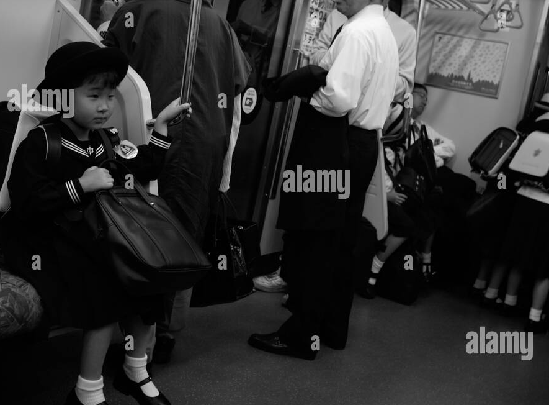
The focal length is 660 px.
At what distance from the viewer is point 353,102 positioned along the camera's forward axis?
315 centimetres

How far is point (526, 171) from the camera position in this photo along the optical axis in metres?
4.69

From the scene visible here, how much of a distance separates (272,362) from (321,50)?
1943 mm

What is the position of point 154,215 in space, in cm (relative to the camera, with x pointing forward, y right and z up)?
(231, -41, -4)

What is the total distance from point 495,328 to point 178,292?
2667mm

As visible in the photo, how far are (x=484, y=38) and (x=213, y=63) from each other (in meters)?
4.23

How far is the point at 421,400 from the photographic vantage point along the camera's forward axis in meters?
3.26

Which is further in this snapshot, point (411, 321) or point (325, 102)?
point (411, 321)

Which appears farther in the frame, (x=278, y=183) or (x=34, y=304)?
(x=278, y=183)

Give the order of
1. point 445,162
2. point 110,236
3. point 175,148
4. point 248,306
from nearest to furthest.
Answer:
point 110,236
point 175,148
point 248,306
point 445,162

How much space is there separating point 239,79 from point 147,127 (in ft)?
2.19

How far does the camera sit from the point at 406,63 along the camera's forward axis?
4888mm

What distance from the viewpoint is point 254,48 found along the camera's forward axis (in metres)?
4.24

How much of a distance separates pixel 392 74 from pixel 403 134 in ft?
4.91

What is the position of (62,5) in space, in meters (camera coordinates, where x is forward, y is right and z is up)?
(2.87, -0.89, 0.83)

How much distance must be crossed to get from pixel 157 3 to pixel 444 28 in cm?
449

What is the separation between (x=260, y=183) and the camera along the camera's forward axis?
15.4 feet

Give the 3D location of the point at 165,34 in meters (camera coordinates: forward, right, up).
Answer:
(2.67, -0.43, 0.66)

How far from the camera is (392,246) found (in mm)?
4911

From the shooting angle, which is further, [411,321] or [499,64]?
[499,64]

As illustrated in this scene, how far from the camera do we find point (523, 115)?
20.0ft

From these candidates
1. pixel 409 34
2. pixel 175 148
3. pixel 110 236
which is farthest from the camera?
pixel 409 34

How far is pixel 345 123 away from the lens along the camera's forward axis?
3296mm
